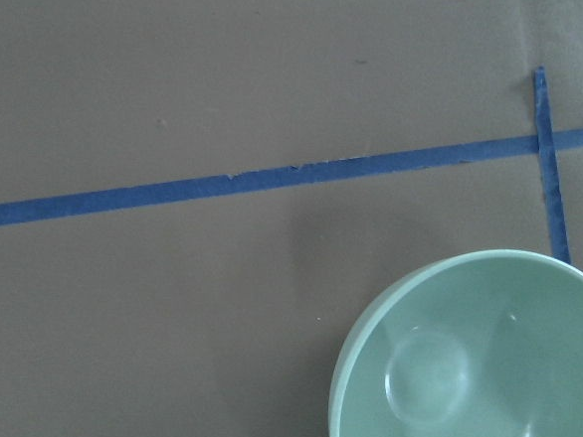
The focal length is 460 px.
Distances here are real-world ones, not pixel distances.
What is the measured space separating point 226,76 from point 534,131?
0.162 m

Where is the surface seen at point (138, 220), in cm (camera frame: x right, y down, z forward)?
(-7.2, 0.1, 21.6)

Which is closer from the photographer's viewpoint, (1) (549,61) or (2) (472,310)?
(2) (472,310)

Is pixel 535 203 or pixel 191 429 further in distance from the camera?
pixel 535 203

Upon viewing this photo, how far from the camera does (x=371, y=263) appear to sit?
23.3 cm

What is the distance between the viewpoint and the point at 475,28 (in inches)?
9.58

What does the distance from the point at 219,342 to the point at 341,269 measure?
6.9 cm

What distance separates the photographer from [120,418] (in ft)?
0.701

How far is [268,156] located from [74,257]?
0.102 meters

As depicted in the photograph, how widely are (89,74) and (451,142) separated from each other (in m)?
0.180

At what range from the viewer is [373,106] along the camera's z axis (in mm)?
235

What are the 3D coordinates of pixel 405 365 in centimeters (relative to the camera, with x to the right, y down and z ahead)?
(5.4, 7.0, 22.0)

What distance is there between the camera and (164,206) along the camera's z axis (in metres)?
0.218

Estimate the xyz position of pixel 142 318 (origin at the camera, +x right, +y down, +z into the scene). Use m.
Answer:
(-0.070, 0.047, 0.216)

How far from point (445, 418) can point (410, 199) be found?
0.108 m

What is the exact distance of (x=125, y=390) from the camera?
214 mm

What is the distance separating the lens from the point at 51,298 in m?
0.210

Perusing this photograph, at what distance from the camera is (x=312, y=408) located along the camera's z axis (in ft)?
0.748

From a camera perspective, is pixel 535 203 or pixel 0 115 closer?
pixel 0 115

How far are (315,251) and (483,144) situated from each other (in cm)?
10.3

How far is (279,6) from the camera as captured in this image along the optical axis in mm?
228
